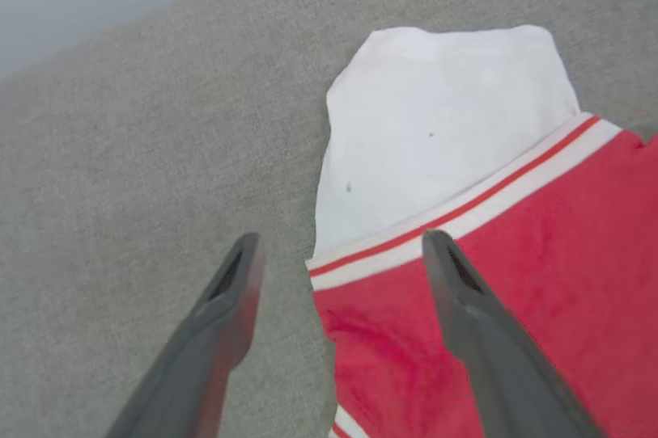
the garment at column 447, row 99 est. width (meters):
0.152
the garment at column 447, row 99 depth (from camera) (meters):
0.224
